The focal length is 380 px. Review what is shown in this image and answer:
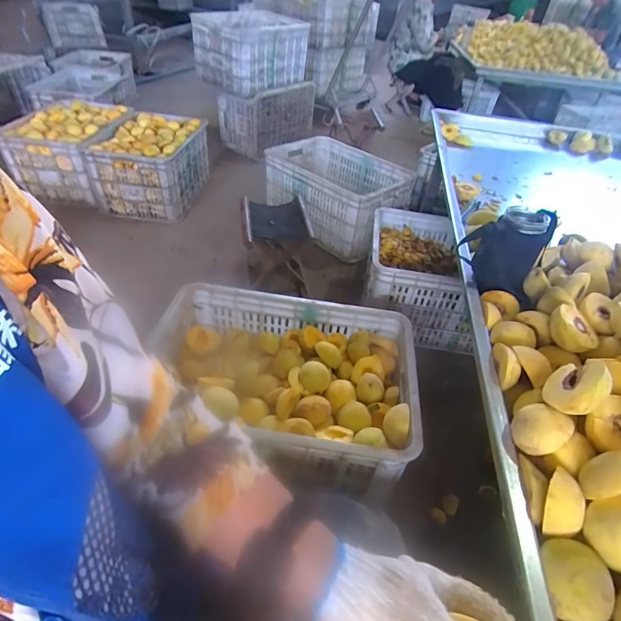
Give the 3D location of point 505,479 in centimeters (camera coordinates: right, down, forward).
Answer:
(21.2, 18.4, 41.2)

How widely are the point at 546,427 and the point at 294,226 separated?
2.859 feet

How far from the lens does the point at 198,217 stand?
5.256 feet

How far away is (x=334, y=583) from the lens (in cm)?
24.3

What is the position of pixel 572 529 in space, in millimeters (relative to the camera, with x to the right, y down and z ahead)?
(253, 212, 365)

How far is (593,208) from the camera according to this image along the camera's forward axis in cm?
122.7

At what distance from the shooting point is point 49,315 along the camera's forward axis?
0.181 metres

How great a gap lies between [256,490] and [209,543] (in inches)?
1.88

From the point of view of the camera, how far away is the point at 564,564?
13.41 inches

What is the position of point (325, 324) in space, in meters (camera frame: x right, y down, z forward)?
(0.036, 0.034, 0.899)

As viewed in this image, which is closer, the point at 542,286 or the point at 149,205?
the point at 542,286

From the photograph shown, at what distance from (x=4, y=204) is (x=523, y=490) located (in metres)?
0.492

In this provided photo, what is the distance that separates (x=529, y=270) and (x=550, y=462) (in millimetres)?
356

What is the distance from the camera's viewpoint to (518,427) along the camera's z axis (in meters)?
0.428

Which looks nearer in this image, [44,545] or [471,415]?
[44,545]

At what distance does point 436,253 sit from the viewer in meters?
1.254

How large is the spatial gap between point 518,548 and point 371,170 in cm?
146.0

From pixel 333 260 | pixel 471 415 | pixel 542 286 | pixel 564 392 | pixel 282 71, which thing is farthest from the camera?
pixel 282 71

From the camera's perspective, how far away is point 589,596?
1.062 feet

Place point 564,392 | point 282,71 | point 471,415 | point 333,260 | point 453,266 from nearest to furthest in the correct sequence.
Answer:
1. point 564,392
2. point 471,415
3. point 453,266
4. point 333,260
5. point 282,71

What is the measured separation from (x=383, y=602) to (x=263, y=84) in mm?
1945

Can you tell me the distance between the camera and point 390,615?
8.98 inches
